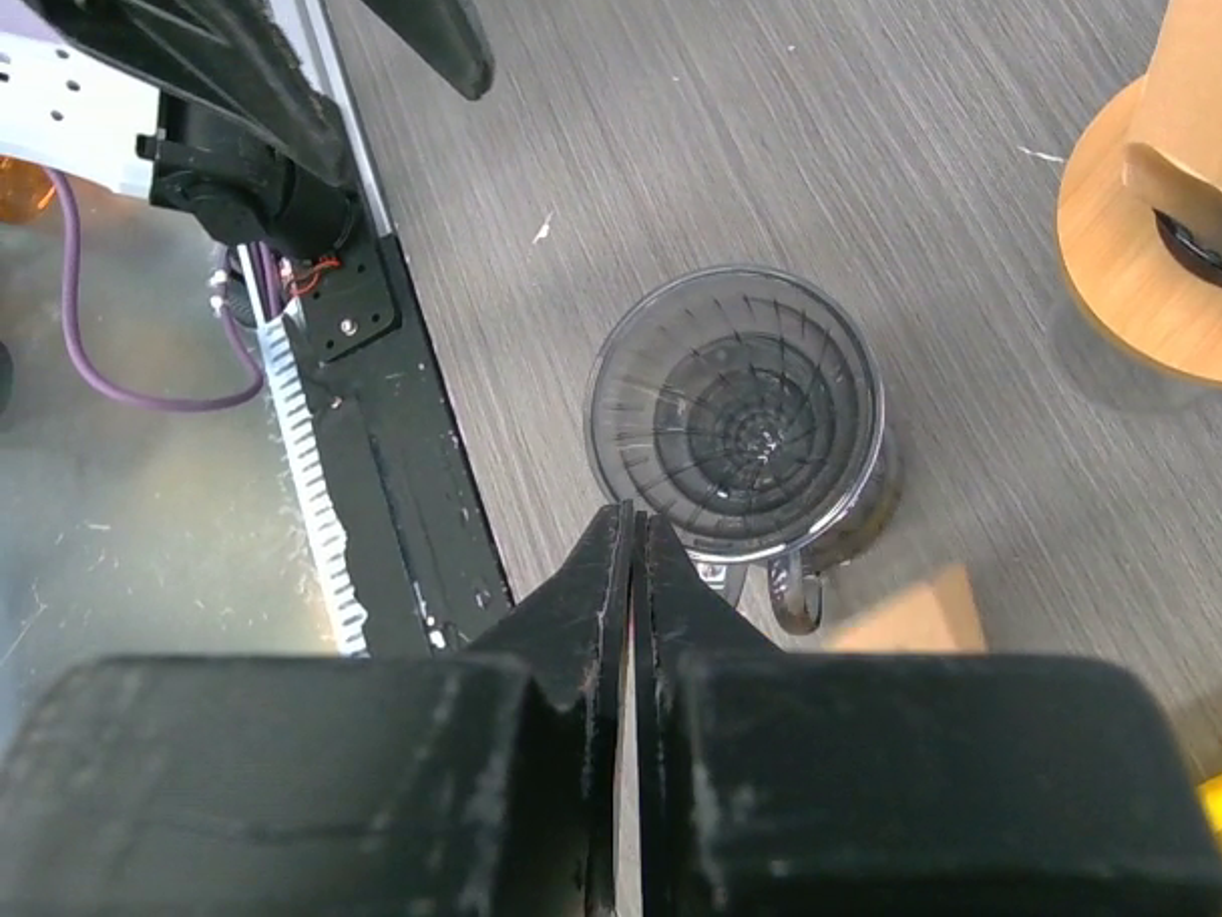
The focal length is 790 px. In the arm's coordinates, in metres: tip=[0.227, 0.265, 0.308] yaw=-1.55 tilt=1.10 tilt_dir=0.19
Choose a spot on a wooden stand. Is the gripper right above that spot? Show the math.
Wooden stand: pixel (1194, 328)
Where the gripper would land: (754, 557)
Offset right in the image: about 0.145 m
Offset up in the image: about 0.072 m
Image right, in the arm's axes = (cos(yaw), sin(yaw)) = (cos(-1.55), sin(-1.55)) = (0.021, -1.000)
Image up, in the arm's axes = (-sin(yaw), cos(yaw)) = (1.000, 0.021)
Move = offset right * image right + offset up * image up = 0.145 * (0.021, -1.000) + 0.072 * (1.000, 0.021) = (0.075, -0.143) m
New position = tip + move = (0.227, 0.265) + (0.075, -0.143) = (0.302, 0.122) m
Distance to move = sqrt(0.075^2 + (-0.143)^2) = 0.161 m
Lined up (within 0.02 m)? 0.161 >= 0.02, so no
